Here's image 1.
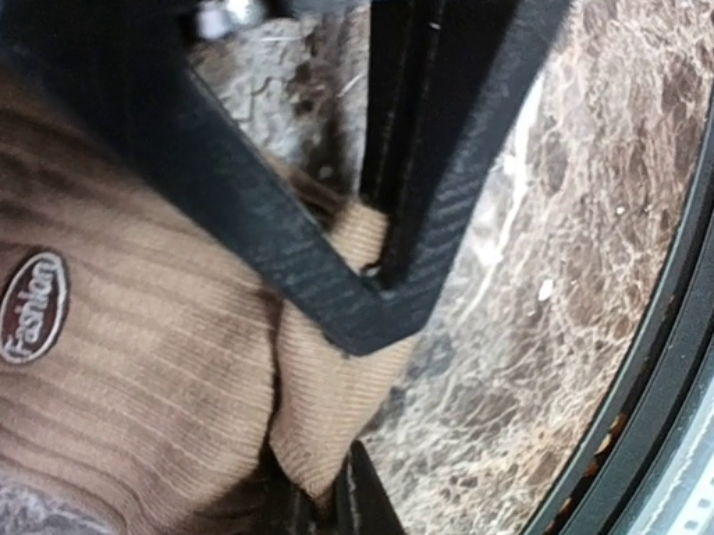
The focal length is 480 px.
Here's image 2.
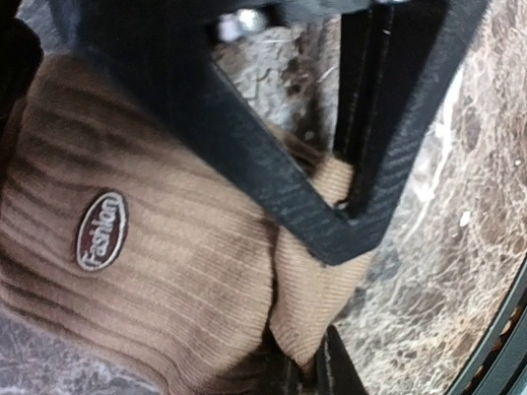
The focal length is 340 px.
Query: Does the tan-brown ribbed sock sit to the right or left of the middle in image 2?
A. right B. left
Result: B. left
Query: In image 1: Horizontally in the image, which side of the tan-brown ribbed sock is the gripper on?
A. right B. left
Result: A. right
